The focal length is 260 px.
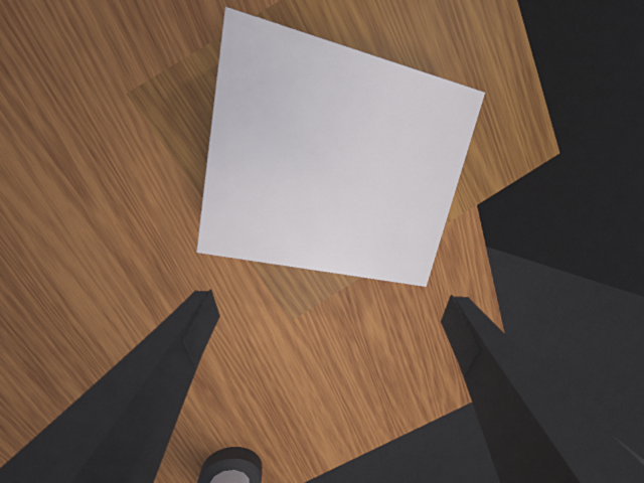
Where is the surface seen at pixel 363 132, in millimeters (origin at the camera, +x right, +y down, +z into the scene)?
(38, -99, 236)

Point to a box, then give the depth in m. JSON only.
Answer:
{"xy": [329, 155], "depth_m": 0.236}

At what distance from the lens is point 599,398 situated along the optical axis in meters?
1.810

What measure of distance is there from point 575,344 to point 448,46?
85.94 inches

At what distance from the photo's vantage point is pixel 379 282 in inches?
14.16

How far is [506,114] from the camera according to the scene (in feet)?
1.093

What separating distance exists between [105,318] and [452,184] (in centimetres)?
42.3

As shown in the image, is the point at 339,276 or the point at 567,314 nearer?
the point at 339,276

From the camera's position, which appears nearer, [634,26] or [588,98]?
[634,26]

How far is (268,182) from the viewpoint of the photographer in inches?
9.16

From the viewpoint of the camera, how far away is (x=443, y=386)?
42.0 cm

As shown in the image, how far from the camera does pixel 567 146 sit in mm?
531

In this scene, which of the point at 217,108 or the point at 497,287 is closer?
the point at 217,108

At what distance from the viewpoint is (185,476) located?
38.2 cm

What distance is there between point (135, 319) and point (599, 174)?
0.814 metres

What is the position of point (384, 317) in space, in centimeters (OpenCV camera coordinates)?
(9.1, 10.9, 37.4)

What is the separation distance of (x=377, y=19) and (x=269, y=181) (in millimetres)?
226

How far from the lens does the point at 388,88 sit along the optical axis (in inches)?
9.07
